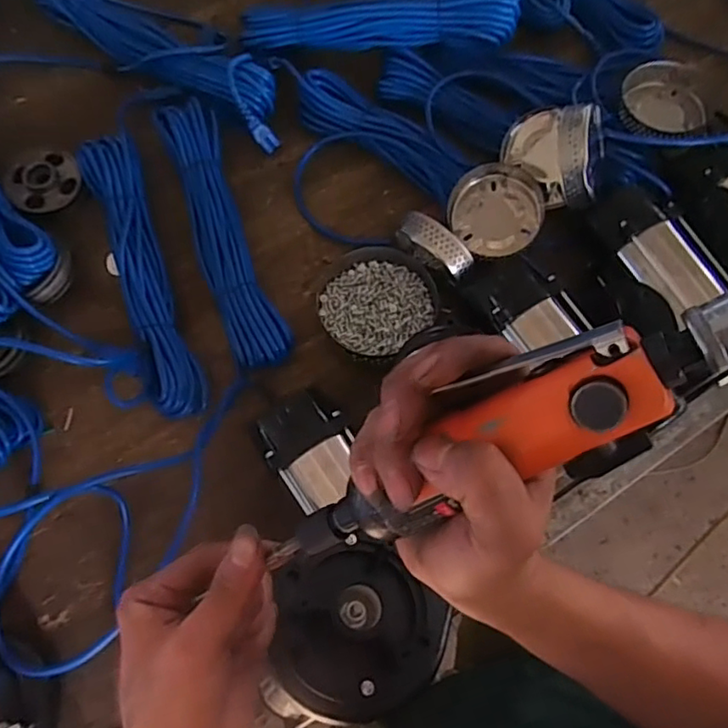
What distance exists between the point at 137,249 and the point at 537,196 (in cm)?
45.8

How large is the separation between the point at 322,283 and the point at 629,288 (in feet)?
1.150

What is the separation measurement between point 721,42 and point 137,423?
3.130ft

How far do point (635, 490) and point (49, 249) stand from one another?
4.566 feet

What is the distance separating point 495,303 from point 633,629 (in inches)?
15.03

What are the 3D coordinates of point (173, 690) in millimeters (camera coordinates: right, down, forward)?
(-88, 153, 274)

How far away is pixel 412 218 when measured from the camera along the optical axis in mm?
641

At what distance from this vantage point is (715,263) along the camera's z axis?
24.21 inches

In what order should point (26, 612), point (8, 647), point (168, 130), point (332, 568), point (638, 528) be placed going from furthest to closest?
point (638, 528) > point (168, 130) > point (26, 612) > point (8, 647) > point (332, 568)

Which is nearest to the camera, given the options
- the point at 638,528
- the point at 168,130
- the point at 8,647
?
the point at 8,647

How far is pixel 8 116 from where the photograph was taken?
0.817 m

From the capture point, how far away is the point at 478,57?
0.785m

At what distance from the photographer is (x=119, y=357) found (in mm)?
694

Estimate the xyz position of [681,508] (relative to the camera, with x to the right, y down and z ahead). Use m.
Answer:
(0.823, 0.374, 1.434)

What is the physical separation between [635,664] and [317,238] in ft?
1.928

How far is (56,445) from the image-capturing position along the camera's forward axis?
0.664 meters

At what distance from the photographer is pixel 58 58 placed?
2.740 ft

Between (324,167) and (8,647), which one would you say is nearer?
(8,647)

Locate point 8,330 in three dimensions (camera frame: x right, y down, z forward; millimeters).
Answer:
(-389, -35, 683)

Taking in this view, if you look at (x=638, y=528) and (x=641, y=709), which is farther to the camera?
(x=638, y=528)

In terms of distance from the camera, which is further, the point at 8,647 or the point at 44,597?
the point at 44,597

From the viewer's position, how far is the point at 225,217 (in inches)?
27.94

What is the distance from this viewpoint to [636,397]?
7.83 inches
